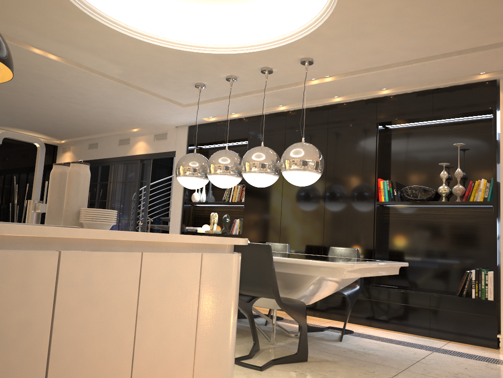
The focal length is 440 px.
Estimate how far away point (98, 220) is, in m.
1.339
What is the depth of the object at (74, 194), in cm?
140.6
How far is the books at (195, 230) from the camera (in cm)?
679.0
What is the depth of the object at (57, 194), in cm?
147.1
